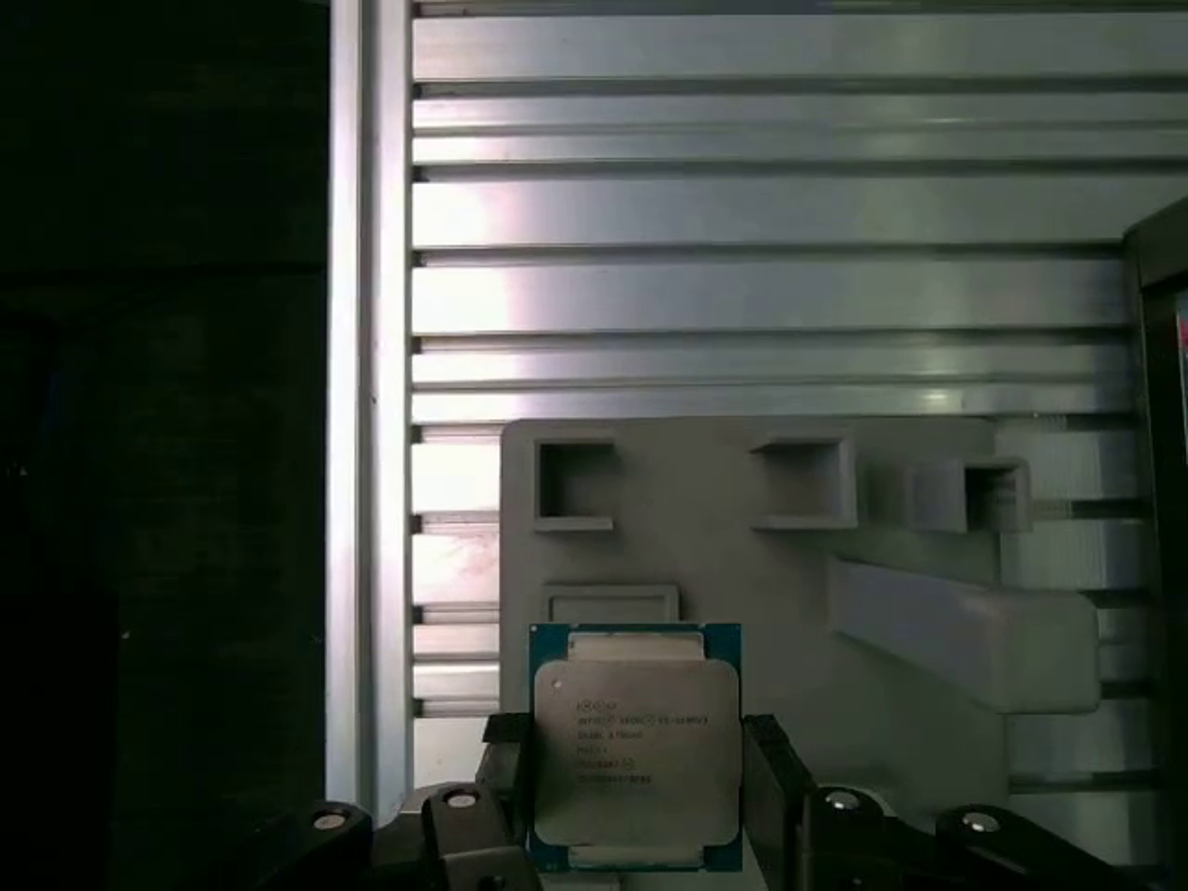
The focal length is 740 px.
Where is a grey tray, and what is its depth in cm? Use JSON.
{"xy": [780, 559], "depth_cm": 31.7}
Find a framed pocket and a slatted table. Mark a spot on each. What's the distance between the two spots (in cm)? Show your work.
Framed pocket: at (611, 602), depth ≈ 30.6 cm
Slatted table: at (743, 279), depth ≈ 33.4 cm
Gap in the image plane ≈ 15.3 cm
Depth gap = 33.4 − 30.6 = 2.8 cm
Straight-line distance = √(gap in the image plane² + depth gap²) = √(15.3² + 2.8²) = 15.6 cm
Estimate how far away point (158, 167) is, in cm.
118.5
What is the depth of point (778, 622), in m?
0.316
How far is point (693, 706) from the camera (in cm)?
15.1
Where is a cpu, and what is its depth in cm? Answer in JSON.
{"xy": [635, 734], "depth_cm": 15.0}
